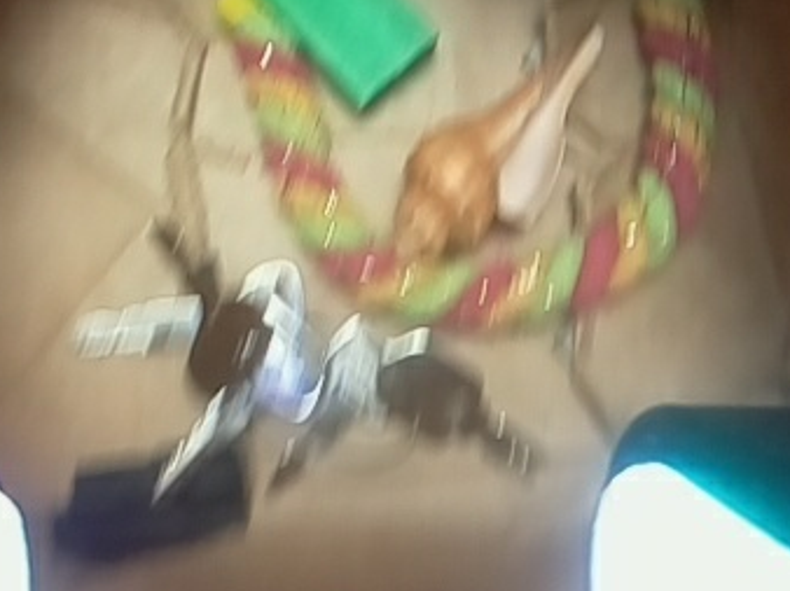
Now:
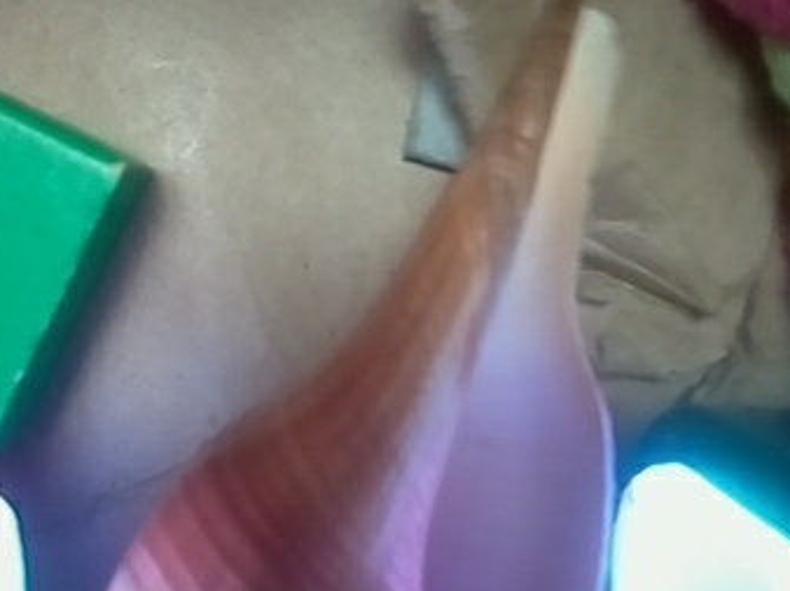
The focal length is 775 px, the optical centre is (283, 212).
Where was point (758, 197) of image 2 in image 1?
[637, 116]
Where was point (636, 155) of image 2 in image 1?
[599, 87]
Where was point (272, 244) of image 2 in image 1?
[467, 71]
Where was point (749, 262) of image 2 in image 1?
[625, 136]
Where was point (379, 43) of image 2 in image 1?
[526, 21]
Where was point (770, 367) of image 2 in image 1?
[620, 173]
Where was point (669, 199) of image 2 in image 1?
[605, 105]
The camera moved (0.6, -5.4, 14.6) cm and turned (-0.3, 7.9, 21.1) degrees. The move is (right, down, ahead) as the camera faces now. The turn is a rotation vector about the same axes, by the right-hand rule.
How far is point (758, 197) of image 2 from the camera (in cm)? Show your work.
Match in image 1: (637, 116)
Lens distortion: too large to triangulate
Depth by eye ≈ 7.4 cm
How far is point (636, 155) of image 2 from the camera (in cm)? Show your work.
Match in image 1: (599, 87)
Lens distortion: small
With the camera's turn undone = (599, 87) rotated by (0.3, -7.9, -21.1) degrees = (420, 6)
Shift in x = 420 - 636 = -216 px
Pixels from centre = 420 - 283 = 137 px
Depth = (focal length × move right - pixels from centre × move ahead) / shift = (775 × 0.6 - 137 × 14.6) / (-216) = (465 - 2000.2) / (-216) = -1535.2 / (-216) = 7.1 cm
